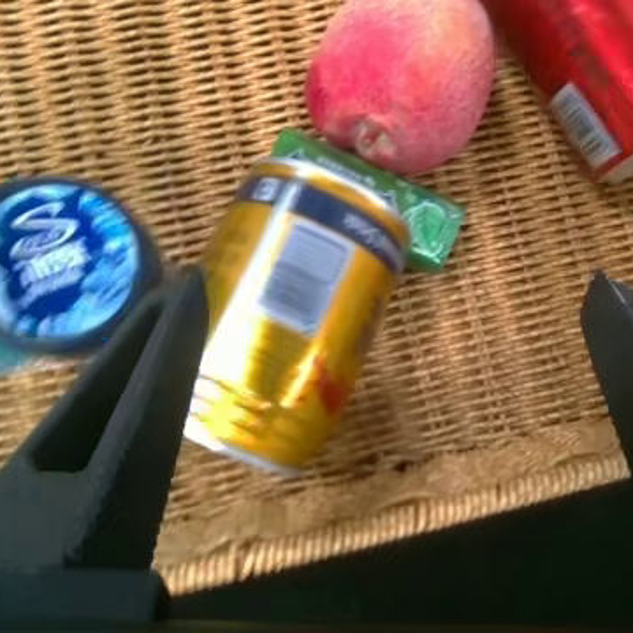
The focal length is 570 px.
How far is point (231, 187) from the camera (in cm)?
25.0
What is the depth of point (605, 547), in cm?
24.6
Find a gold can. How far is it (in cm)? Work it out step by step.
Location: (294, 317)
Opposite edges: (223, 455), (343, 170)
Span in the image = √((343 − 223)² + (455 − 170)²) = 309 px
Actual span ≈ 9.8 cm
Depth = focal length × actual span ÷ span in the image = 570 × 9.8 ÷ 309 = 18.1 cm
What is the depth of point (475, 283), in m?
0.253
